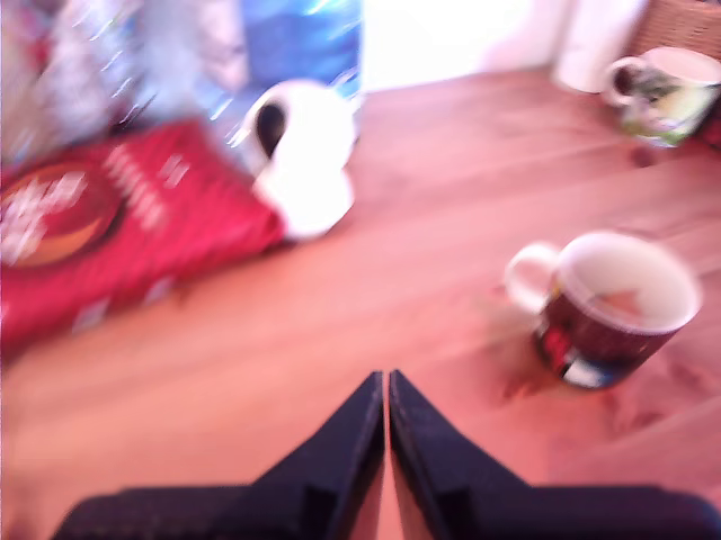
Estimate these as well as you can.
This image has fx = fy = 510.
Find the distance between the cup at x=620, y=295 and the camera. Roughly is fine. Approx. 14in
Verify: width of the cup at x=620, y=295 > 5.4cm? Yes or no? Yes
